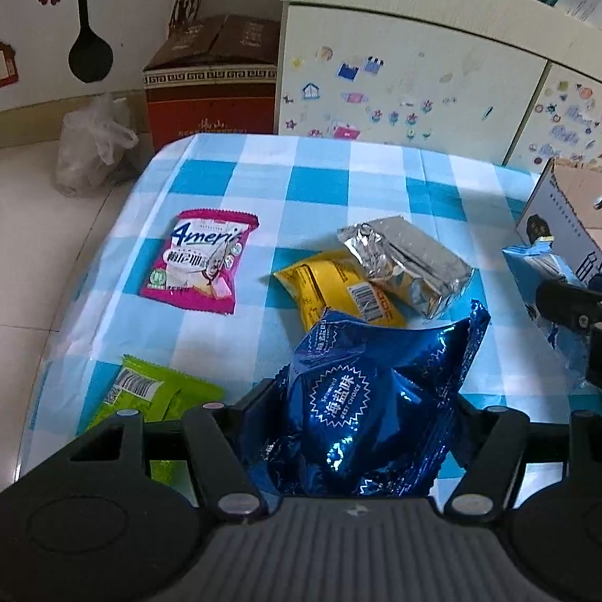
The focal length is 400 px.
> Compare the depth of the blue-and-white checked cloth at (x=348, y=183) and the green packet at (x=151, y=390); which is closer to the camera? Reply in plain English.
Of the blue-and-white checked cloth at (x=348, y=183) and the green packet at (x=151, y=390), the one in front from the camera's view is the green packet.
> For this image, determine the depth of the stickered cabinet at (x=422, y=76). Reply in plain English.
The distance from the camera to the stickered cabinet at (x=422, y=76) is 34.4 centimetres.
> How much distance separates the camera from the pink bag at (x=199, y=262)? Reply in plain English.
The pink bag at (x=199, y=262) sits 26.2 centimetres from the camera.
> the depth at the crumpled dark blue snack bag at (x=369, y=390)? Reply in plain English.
In camera coordinates, the crumpled dark blue snack bag at (x=369, y=390) has a depth of 12.1 centimetres.
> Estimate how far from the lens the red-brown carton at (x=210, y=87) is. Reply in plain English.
Seen from the camera, the red-brown carton at (x=210, y=87) lies at a depth of 49.1 centimetres.
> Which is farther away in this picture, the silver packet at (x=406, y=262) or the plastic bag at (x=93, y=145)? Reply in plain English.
As for the silver packet at (x=406, y=262) and the plastic bag at (x=93, y=145), the farther away is the plastic bag.
